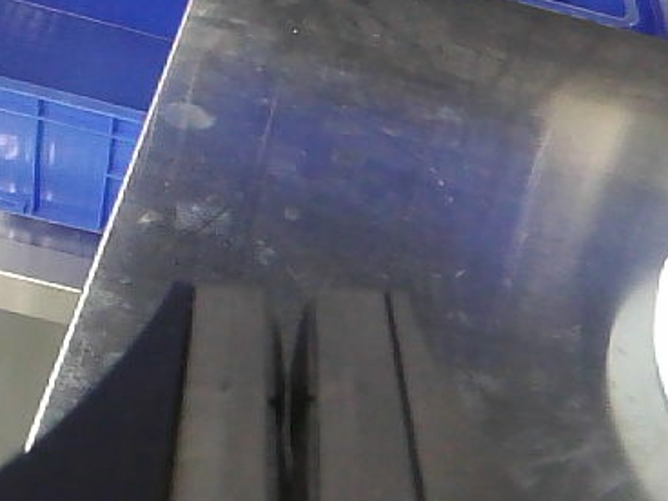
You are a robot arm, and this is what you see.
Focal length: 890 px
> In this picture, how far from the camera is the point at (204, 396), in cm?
The depth is 9.6 centimetres.
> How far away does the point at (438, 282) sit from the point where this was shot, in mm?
Approximately 383 millimetres.
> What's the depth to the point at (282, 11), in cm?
It's about 47.8 centimetres away.
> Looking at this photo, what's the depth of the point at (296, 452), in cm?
It's roughly 9.3 centimetres from the lens.
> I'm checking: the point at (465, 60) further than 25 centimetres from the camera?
Yes.
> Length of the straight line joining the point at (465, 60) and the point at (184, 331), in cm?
Close to 40.6 centimetres.
